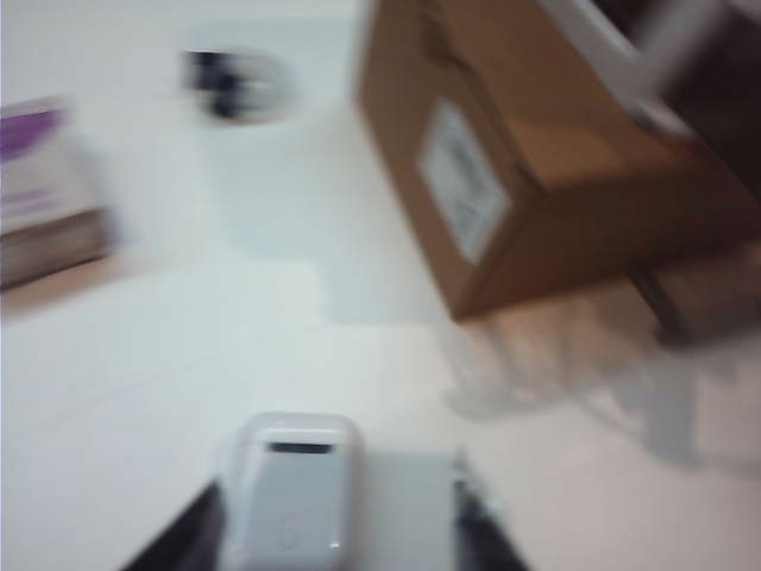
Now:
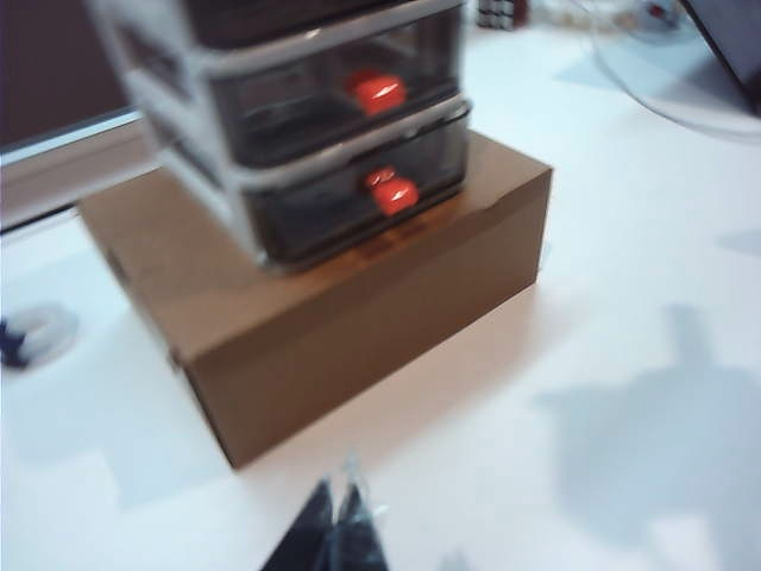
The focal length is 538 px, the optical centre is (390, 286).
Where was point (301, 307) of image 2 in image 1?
[653, 169]
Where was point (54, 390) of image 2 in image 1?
[263, 159]
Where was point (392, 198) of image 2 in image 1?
out of view
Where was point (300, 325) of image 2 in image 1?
[634, 190]
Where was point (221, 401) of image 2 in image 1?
[518, 244]
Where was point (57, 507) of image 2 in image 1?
[270, 287]
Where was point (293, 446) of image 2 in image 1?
[524, 318]
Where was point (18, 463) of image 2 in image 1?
[225, 224]
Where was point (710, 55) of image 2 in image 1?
out of view
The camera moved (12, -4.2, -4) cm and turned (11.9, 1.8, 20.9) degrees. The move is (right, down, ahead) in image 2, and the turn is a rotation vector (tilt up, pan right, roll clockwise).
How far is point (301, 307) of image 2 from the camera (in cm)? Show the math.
Match in image 1: (653, 169)
Lens distortion: small
Without the rotation = (653, 169) rotated by (-11.9, -1.8, -20.9) degrees = (587, 203)
Disparity in x = 587 - 301 = 286 px
Pixels from centre = 587 - 390 = 197 px
Depth = (focal length * move right - pixels from centre * move ahead) / disparity = (538 * 12 - 197 * (-4)) / 286 = (6456 - (-788)) / 286 = 7244 / 286 = 25.3 cm
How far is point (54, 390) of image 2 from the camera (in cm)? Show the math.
Match in image 1: (263, 159)
Lens distortion: small
Without the rotation = (263, 159) rotated by (-11.9, -1.8, -20.9) degrees = (231, 326)
Disparity in x = 231 - 54 = 177 px
Pixels from centre = 231 - 390 = -159 px
Depth = (focal length * move right - pixels from centre * move ahead) / disparity = (538 * 12 - (-159) * (-4)) / 177 = (6456 - 636) / 177 = 5820 / 177 = 32.9 cm
